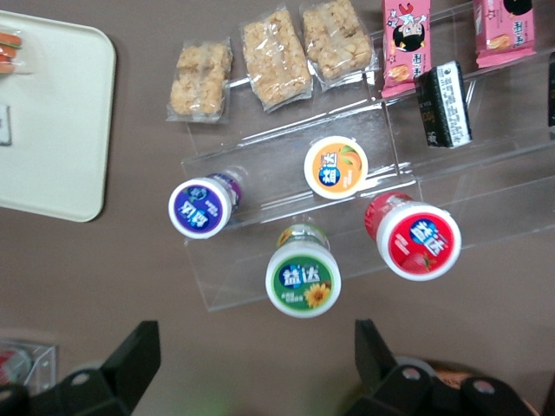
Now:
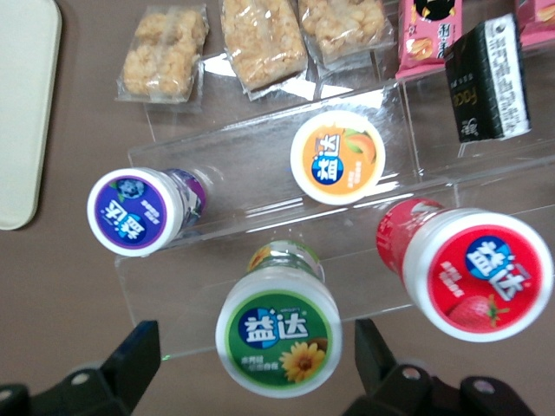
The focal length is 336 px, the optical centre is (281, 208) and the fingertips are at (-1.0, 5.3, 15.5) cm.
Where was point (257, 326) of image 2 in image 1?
[290, 276]
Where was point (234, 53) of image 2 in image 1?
[255, 78]
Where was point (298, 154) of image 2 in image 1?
[309, 166]
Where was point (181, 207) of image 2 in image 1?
[230, 203]
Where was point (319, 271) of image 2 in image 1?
[326, 243]
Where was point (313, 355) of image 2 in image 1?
[323, 291]
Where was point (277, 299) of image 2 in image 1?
[300, 259]
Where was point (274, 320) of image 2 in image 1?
[300, 272]
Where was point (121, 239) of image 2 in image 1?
[192, 227]
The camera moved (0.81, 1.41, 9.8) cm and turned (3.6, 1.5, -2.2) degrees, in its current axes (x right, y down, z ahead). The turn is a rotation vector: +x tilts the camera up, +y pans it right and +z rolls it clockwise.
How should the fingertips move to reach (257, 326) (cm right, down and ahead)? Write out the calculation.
Match in image 1: (290, 276)
Lens distortion: small
With the camera's turn undone = (290, 276) rotated by (-3.6, -1.5, 2.2) degrees = (278, 298)
Disparity in y = 298 − 326 = -28 px
Pixels from centre = 298 − 208 = 90 px
Depth = (focal length × move down − pixels from centre × move ahead) ÷ disparity = (336 × 1.41 − 90 × 9.8) ÷ (-28) = (473.76 − 882) ÷ (-28) = -408.24 ÷ (-28) = 14.6 cm
Right of the camera = (x − centre x) × depth ÷ focal length = (257 − 281) × 14.6 ÷ 336 = -1.0 cm
Down from the camera = (y − centre y) × depth ÷ focal length = (326 − 208) × 14.6 ÷ 336 = 5.1 cm
From the fingertips = (right, down, depth) − fingertips = (-1.0, 5.1, 14.6) − (-1.0, 5.3, 15.5) = (0.0, -0.2, -0.9) cm
Between the fingers? yes
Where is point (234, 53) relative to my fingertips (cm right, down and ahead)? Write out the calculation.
Match in image 1: (255, 78)
Lens distortion: small
With the camera's turn undone = (255, 78) rotated by (-3.6, -1.5, 2.2) degrees = (251, 100)
Disparity in y = 100 − 53 = 47 px
Pixels from centre = 100 − 208 = -108 px
Depth = (focal length × move down − pixels from centre × move ahead) ÷ disparity = (336 × 1.41 − (-108) × 9.8) ÷ 47 = (473.76 − (-1058.4)) ÷ 47 = 1532.16 ÷ 47 = 32.6 cm
Right of the camera ≈ -4.6 cm
Down from the camera ≈ -15.2 cm
From the fingertips = (right, down, depth) − fingertips = (-4.6, -15.2, 32.6) − (-1.0, 5.3, 15.5) = (-3.6, -20.5, 17.1) cm
Between the fingers? no
